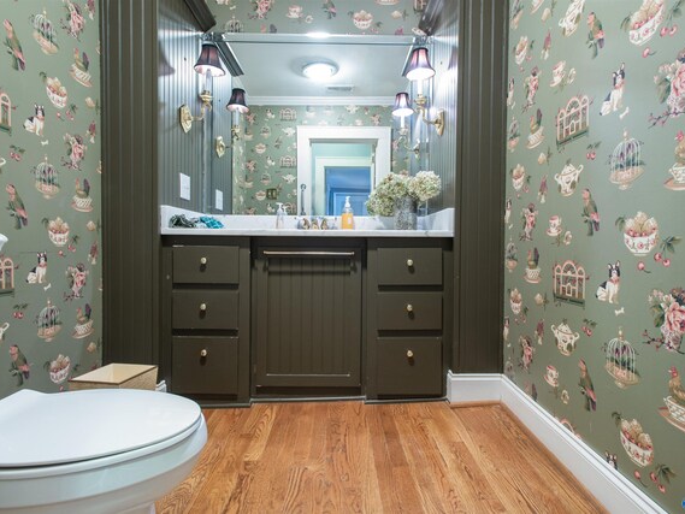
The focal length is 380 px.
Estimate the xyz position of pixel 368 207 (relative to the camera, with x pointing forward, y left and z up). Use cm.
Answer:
(221, -15, 29)

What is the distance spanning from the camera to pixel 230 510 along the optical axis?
1.11m

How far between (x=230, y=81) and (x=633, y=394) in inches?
95.6

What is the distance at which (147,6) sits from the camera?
5.62 ft

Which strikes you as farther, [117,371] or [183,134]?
[183,134]

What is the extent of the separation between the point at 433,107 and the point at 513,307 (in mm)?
1214

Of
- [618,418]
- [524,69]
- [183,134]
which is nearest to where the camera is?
[618,418]

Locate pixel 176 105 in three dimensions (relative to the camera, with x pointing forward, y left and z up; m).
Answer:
(1.95, 0.85, 0.78)

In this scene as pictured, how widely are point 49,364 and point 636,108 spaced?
207 cm

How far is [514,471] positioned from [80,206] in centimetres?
194

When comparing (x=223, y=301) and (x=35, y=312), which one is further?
(x=223, y=301)

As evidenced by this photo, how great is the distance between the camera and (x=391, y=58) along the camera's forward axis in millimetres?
2277

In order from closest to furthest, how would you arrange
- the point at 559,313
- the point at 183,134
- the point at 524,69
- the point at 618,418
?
1. the point at 618,418
2. the point at 559,313
3. the point at 524,69
4. the point at 183,134

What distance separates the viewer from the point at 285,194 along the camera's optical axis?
7.51ft

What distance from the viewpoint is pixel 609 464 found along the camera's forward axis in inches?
42.5

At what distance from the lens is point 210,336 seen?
5.88ft

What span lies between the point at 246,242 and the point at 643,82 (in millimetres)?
1511

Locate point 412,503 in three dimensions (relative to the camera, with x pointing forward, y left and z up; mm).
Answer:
(1127, -208, -733)

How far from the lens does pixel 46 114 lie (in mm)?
1378

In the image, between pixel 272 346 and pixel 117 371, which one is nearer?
pixel 117 371

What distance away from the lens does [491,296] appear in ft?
5.94

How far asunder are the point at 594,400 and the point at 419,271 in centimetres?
86

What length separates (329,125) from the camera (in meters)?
2.30
